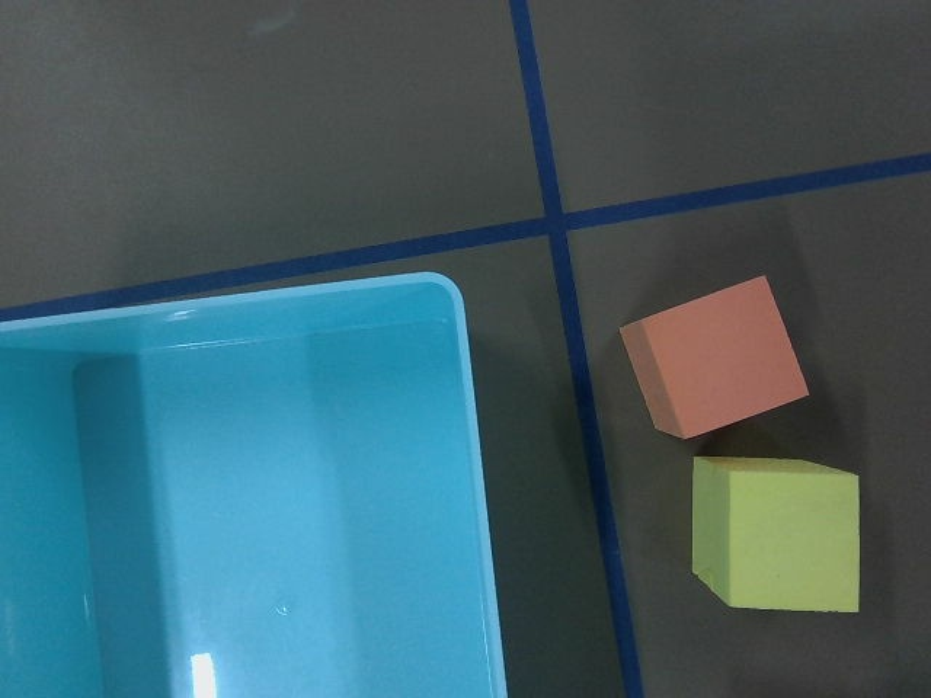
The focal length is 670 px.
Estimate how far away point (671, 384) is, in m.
0.32
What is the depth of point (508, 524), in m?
0.38
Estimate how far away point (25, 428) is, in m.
0.35
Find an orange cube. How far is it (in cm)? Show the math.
Location: (713, 359)
Edge pixels: (640, 388), (786, 334)
Size in the image = sqrt((786 - 640)^2 + (388 - 334)^2) = 156 px
Actual size: about 7.7 cm
Depth = focal length * actual size / size in the image = 670 * 7.7 / 156 = 33.1 cm
